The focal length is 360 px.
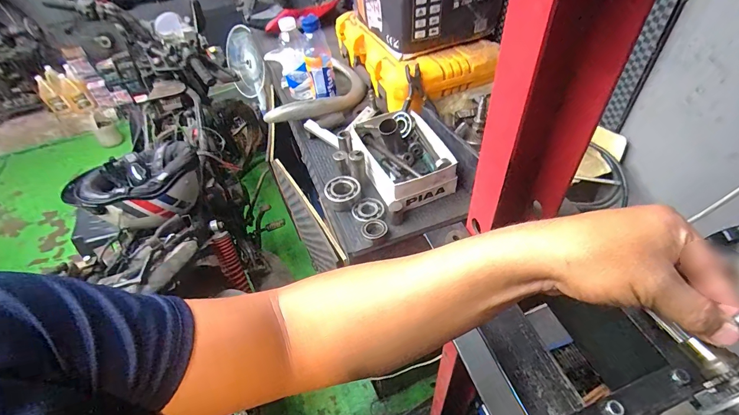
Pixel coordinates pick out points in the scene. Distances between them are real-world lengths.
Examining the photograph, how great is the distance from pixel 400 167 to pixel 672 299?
1.693ft

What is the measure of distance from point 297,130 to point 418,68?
318mm

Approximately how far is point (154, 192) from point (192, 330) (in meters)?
0.72

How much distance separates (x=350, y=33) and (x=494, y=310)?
0.94m

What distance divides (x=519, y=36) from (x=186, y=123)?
1331 mm

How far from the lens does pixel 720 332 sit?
8.95 inches

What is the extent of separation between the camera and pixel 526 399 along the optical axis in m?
0.33

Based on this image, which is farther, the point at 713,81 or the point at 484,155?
the point at 713,81

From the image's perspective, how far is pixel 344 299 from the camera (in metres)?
0.30

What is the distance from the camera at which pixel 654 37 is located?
0.56 metres

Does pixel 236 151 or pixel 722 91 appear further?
pixel 236 151

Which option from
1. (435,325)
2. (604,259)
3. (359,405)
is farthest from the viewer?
(359,405)

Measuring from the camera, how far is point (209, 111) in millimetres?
1558

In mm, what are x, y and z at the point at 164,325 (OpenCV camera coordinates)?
(-139, 80, 242)

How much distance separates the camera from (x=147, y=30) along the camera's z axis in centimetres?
128.1

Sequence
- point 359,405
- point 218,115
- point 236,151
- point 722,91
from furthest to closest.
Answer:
point 236,151 → point 218,115 → point 359,405 → point 722,91

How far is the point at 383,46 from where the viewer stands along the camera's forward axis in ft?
2.74

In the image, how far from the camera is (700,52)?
1.701 ft

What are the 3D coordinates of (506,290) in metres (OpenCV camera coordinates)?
(0.100, 0.061, 0.261)

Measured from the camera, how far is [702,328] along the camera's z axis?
0.23 m

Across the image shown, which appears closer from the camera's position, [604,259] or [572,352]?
[604,259]

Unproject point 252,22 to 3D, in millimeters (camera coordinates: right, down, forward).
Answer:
(-411, -649, 1253)

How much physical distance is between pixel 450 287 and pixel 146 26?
1.52 m
